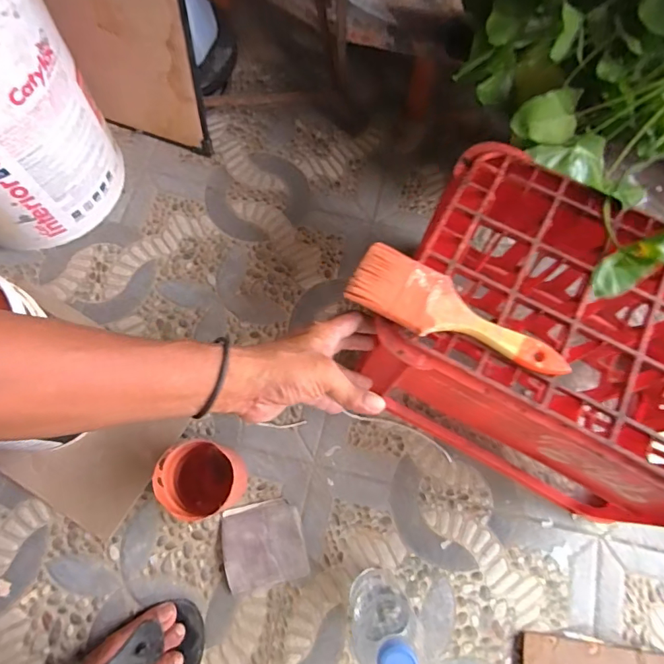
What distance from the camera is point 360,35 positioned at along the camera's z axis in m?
0.66

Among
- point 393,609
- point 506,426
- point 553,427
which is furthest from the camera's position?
point 393,609

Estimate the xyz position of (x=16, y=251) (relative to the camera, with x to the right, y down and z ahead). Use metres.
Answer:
(-0.493, -0.125, 0.694)

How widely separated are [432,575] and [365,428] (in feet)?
0.68

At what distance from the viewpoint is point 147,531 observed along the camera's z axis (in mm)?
584

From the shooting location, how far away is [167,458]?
1.674 feet

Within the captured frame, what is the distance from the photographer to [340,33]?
647mm

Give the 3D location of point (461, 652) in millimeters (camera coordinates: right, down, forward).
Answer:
(162, 402, 558)

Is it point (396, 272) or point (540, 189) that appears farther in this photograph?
point (540, 189)

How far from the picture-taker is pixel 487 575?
585mm

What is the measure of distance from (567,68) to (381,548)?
0.66m

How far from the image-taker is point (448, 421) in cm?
64.6

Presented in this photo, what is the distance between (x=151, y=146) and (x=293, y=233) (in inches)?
11.86

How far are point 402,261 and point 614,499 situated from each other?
358mm

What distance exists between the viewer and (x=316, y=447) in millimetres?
628

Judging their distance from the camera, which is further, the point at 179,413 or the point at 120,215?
the point at 120,215

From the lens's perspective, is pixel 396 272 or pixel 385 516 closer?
pixel 396 272

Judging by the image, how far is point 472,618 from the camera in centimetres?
57.0

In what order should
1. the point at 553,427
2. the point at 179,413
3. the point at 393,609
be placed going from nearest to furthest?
the point at 179,413 < the point at 553,427 < the point at 393,609

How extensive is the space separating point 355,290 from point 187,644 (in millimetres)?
481

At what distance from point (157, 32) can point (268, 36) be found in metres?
0.29

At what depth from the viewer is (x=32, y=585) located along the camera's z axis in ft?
1.84

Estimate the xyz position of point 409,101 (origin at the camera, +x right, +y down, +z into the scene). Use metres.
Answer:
(0.142, -0.423, 0.817)
